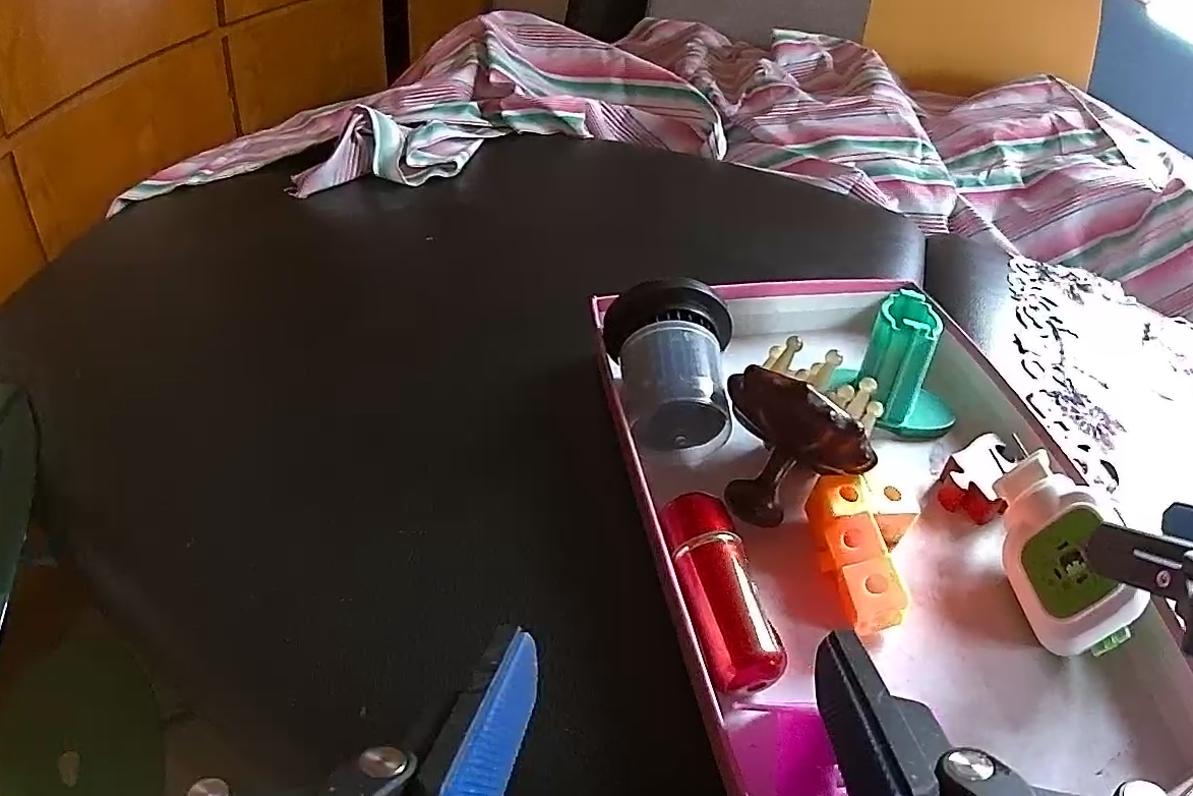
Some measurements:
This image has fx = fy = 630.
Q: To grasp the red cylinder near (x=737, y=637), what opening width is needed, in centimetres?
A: About 2.2 centimetres.
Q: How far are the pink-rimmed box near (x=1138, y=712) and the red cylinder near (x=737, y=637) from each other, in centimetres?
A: 17.6 centimetres
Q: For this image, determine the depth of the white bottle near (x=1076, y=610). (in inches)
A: The white bottle near (x=1076, y=610) sits about 7.3 inches away.
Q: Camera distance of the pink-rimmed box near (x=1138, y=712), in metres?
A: Maybe 0.188 metres.
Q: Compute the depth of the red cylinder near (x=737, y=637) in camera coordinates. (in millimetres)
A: Close to 186 millimetres.
